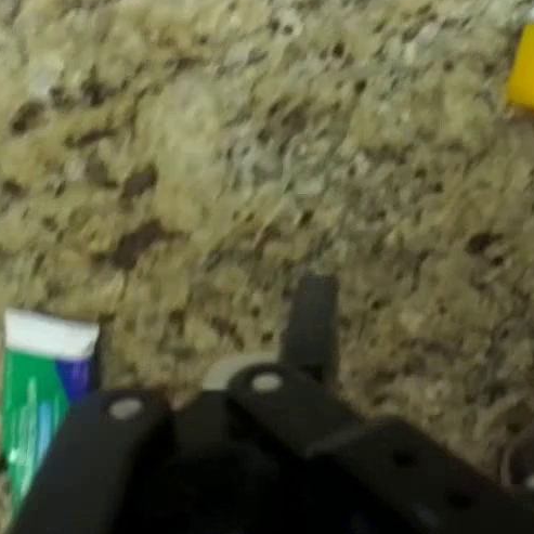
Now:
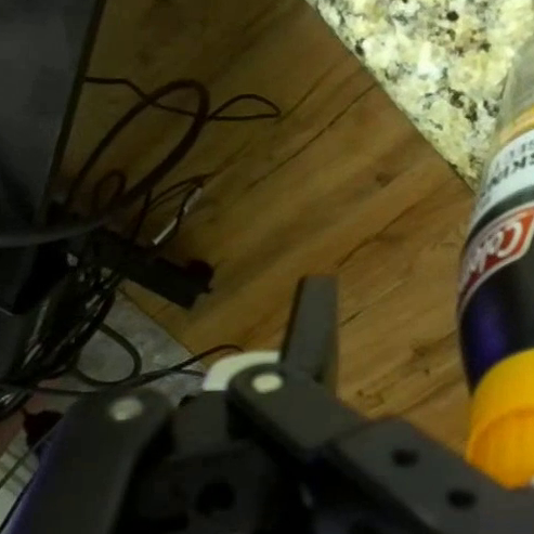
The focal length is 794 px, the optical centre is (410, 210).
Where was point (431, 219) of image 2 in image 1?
hidden
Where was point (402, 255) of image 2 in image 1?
hidden
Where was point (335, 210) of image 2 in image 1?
hidden
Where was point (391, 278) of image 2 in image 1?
hidden
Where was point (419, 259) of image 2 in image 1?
hidden
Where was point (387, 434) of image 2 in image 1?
on the gripper
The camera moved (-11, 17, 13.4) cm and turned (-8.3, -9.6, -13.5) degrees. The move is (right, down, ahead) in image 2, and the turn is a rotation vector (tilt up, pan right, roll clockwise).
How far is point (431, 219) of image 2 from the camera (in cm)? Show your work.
Same point in image 1: hidden, so can't triangulate
Estimated depth ~ 136.4 cm
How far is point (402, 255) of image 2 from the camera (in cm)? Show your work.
Same point in image 1: hidden, so can't triangulate
Estimated depth ~ 141.1 cm
